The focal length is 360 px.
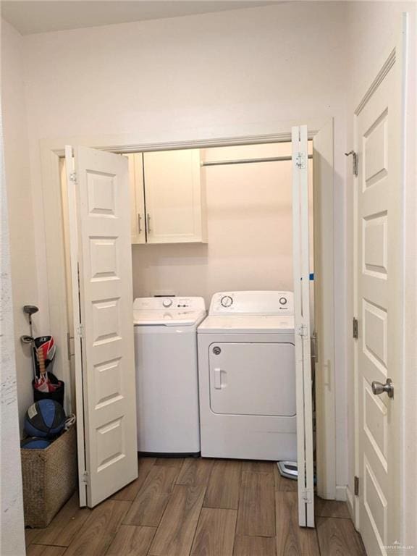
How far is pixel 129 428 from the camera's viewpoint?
2.20 meters

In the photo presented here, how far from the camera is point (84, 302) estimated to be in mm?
1923

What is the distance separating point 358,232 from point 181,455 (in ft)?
6.15

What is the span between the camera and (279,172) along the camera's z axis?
3.03 meters

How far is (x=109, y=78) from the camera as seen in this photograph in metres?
2.14

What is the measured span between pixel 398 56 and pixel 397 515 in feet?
4.64

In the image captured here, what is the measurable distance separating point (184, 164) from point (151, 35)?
0.93 meters

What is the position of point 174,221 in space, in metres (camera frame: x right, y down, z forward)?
(-0.28, -0.46, 2.90)

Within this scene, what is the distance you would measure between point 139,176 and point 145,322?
1.23 metres

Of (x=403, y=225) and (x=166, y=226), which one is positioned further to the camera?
(x=166, y=226)

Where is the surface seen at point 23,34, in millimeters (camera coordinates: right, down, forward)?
(-1134, -1493, 2188)

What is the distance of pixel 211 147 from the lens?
209 cm

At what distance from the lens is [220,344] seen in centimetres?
240

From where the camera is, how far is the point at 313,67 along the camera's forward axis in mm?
1951

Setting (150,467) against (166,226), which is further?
(166,226)

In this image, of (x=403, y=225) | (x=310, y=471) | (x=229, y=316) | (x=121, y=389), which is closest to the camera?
(x=403, y=225)

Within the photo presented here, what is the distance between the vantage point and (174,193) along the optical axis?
288 cm

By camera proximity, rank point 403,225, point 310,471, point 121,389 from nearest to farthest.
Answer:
point 403,225 < point 310,471 < point 121,389

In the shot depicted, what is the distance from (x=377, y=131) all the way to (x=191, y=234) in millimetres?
1752

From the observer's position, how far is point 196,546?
5.57ft

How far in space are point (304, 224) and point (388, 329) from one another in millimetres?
621

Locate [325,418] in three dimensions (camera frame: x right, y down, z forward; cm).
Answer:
(66, 79, 200)

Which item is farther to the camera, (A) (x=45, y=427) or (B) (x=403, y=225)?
(A) (x=45, y=427)
